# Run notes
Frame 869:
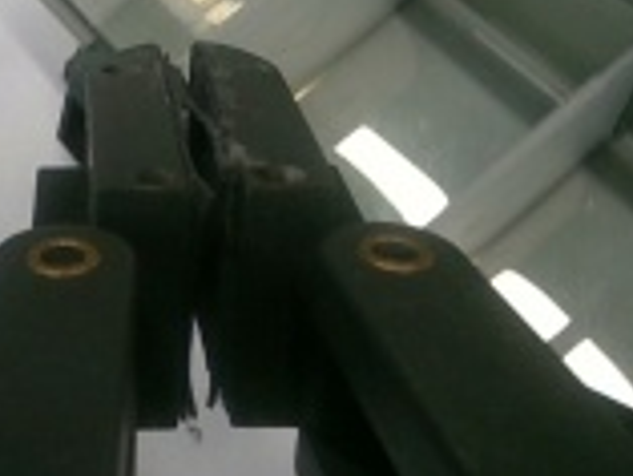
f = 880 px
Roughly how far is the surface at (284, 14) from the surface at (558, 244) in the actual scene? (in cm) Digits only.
7

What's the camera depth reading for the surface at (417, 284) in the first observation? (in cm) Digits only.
7

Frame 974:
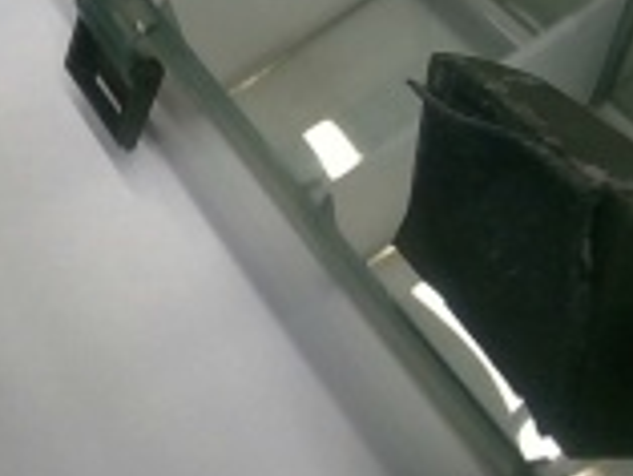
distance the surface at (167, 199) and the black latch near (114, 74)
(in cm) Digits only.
3

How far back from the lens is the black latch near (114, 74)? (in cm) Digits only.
17

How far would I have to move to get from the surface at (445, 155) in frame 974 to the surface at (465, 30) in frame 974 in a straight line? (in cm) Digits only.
10

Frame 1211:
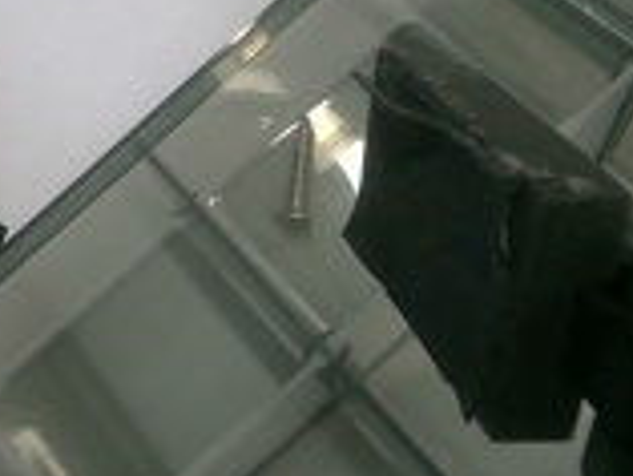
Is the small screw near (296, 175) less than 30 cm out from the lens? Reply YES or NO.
YES

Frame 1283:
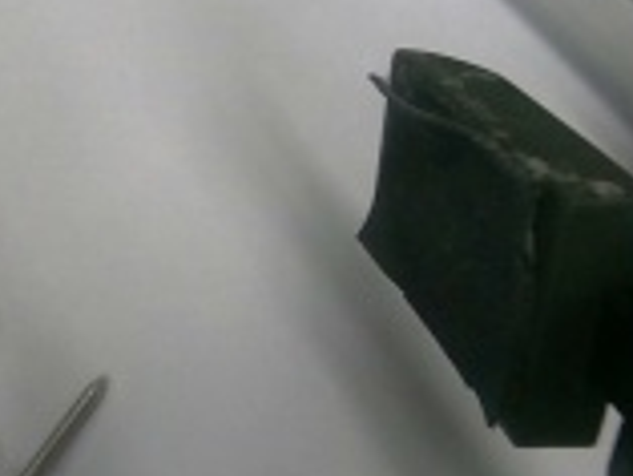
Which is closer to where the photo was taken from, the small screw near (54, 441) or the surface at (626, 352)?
surface at (626, 352)

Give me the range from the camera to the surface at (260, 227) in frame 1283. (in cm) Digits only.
14

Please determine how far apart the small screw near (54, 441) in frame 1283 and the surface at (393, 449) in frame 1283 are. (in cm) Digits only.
5

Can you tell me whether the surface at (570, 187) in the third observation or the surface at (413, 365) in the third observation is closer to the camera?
surface at (570, 187) in the third observation

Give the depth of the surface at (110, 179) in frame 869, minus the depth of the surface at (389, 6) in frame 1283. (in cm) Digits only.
-7

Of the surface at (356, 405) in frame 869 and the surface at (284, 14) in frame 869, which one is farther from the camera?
surface at (284, 14) in frame 869

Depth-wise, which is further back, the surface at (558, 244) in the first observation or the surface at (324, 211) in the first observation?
surface at (558, 244) in the first observation

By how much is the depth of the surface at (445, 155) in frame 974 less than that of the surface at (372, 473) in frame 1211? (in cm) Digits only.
7

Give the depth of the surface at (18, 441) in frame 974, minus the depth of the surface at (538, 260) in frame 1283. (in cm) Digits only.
9

